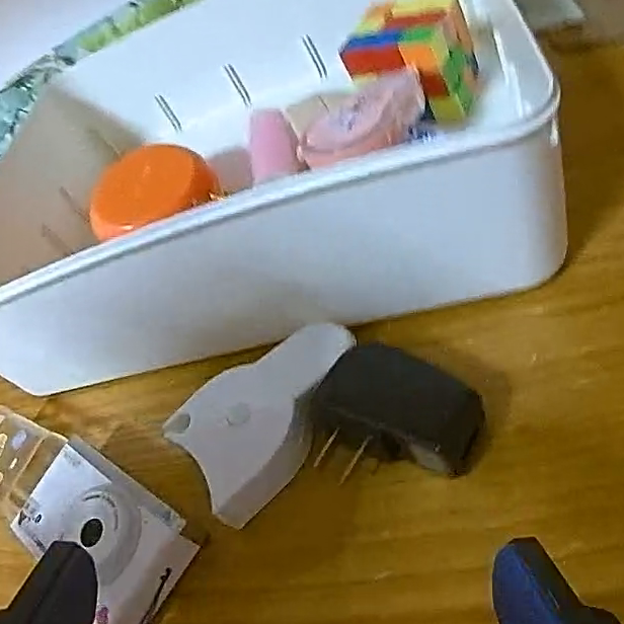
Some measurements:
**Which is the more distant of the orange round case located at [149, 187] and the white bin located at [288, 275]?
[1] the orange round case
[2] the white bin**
1

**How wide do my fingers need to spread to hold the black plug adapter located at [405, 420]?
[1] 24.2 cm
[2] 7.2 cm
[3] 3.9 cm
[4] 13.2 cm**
3

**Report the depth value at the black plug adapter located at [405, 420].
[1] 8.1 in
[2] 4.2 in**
1

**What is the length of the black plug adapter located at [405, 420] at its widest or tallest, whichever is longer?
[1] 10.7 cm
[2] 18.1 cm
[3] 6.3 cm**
3

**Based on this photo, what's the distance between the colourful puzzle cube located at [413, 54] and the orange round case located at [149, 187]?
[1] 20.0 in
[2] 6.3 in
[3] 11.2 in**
2

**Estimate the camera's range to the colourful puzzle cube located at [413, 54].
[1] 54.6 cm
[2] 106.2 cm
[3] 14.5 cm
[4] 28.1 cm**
4

